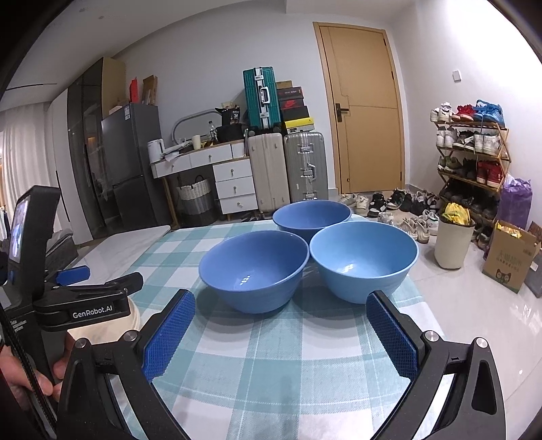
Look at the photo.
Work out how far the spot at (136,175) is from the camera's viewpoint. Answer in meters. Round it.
Depth: 1.64 m.
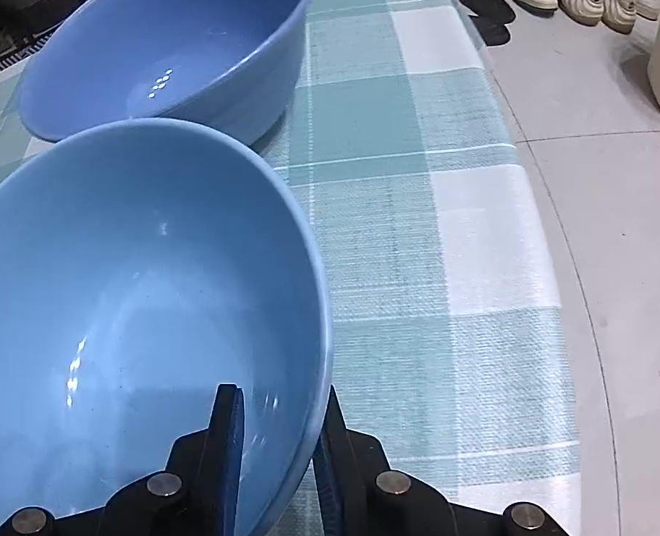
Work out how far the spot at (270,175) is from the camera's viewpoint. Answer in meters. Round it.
Depth: 0.12 m.
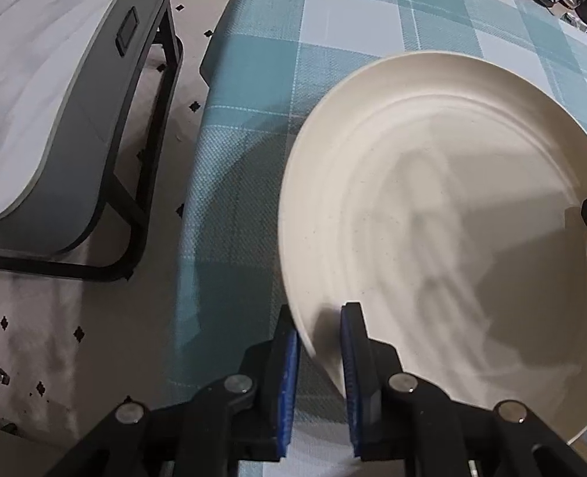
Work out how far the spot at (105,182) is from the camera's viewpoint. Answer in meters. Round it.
Depth: 0.40 m.
